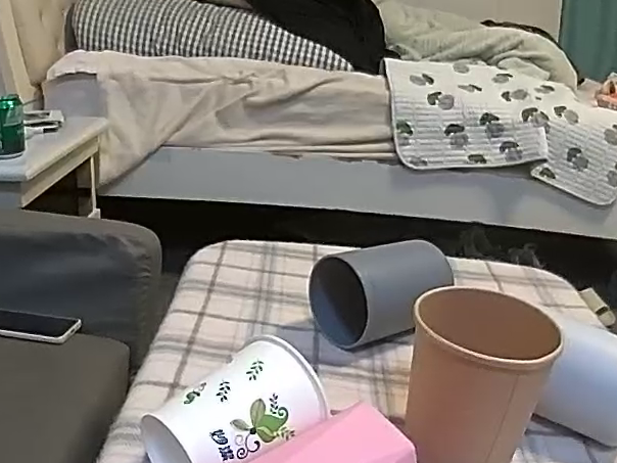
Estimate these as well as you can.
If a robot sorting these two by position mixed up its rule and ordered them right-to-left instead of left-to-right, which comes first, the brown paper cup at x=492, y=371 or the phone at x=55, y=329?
the brown paper cup
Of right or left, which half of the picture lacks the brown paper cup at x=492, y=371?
left
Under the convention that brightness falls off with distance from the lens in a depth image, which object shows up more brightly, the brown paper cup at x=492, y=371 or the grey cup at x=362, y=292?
the brown paper cup
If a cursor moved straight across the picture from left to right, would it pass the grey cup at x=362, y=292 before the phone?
no
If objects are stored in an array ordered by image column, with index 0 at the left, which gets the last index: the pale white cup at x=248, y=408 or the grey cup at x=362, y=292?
the grey cup
